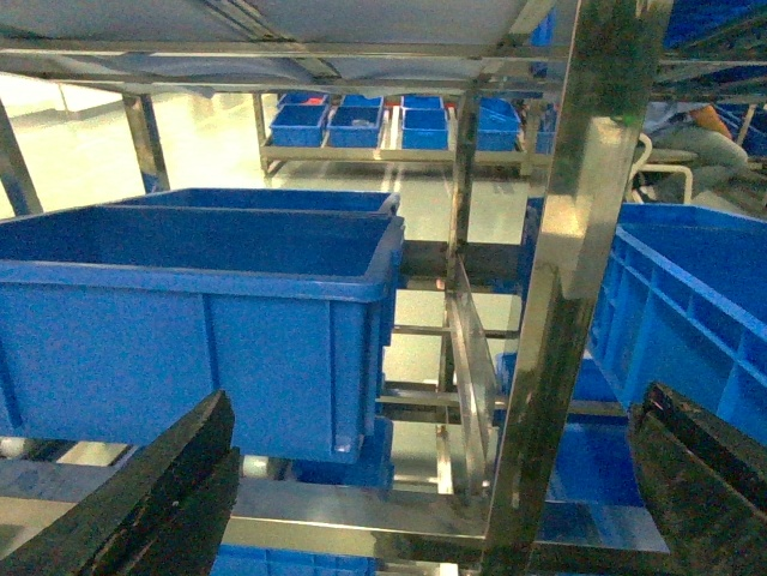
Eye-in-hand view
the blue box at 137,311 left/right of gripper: left
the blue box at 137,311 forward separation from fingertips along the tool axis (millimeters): 260
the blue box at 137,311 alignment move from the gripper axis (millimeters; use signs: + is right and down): (-214, 139)
